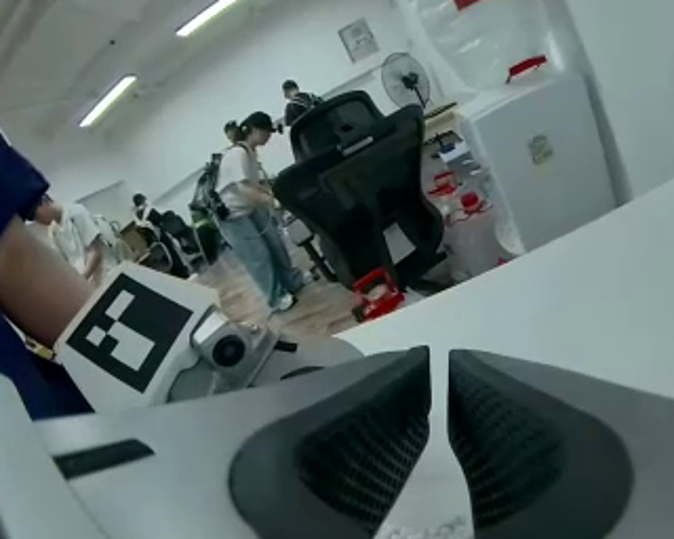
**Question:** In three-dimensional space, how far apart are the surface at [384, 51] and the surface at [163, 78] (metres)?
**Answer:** 3.403 metres or so.

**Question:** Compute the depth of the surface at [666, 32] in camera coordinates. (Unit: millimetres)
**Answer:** It's roughly 204 millimetres from the lens.

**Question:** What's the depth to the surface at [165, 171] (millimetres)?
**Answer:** 4875 millimetres.

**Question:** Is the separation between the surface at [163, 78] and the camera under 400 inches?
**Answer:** yep

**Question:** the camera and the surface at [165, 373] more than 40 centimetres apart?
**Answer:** nope

